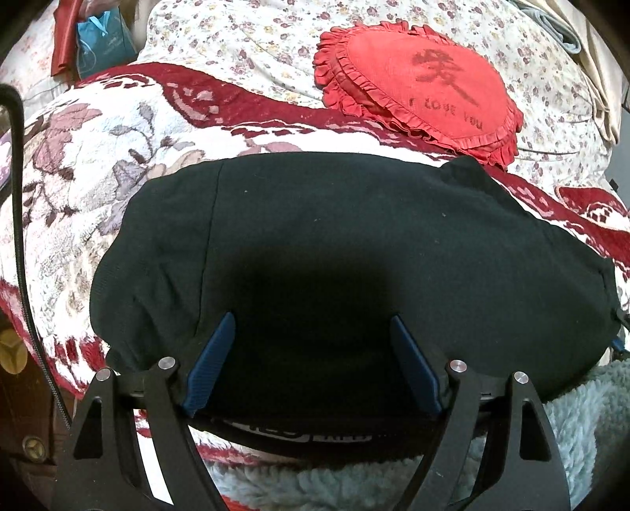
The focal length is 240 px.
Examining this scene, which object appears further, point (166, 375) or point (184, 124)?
point (184, 124)

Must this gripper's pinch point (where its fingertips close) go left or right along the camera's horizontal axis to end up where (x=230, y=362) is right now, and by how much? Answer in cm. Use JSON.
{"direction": "left", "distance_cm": 3.7}

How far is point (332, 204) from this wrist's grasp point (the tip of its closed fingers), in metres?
0.067

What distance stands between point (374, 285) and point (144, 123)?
318 mm

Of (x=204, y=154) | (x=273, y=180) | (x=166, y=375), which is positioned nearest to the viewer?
(x=166, y=375)

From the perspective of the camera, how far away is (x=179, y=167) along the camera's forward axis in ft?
0.693

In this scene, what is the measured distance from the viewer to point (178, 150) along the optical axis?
24.2 centimetres

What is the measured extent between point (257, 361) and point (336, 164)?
0.125 m

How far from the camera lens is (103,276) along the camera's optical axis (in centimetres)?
10.4

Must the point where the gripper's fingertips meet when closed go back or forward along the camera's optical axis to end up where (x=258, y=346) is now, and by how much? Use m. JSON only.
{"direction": "back", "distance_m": 0.024}

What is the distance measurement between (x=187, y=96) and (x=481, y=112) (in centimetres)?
46.9

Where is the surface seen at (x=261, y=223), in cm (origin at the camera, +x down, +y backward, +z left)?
(-1.9, -12.6, 2.6)

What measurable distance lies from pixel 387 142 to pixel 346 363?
0.245 meters

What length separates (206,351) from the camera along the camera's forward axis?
7.7cm

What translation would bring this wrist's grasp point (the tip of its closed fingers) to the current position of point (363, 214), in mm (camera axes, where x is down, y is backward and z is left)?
(-60, -5, -30)

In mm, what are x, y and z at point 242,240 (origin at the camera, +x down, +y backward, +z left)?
(-9, -121, 35)

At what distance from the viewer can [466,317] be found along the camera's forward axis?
0.114m

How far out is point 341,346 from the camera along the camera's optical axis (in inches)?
4.25

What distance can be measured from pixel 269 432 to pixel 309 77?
0.541 meters

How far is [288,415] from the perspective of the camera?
9.2 centimetres

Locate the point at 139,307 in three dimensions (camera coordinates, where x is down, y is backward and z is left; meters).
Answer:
(0.025, -0.102, 0.089)

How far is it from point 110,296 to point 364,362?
0.456ft

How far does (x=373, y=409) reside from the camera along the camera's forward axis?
95 millimetres

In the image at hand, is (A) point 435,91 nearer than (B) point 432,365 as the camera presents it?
No

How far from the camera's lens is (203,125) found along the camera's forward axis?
0.920 feet

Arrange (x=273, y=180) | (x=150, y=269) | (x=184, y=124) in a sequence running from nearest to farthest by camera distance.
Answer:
1. (x=150, y=269)
2. (x=273, y=180)
3. (x=184, y=124)

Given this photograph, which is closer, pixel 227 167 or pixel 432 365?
pixel 432 365
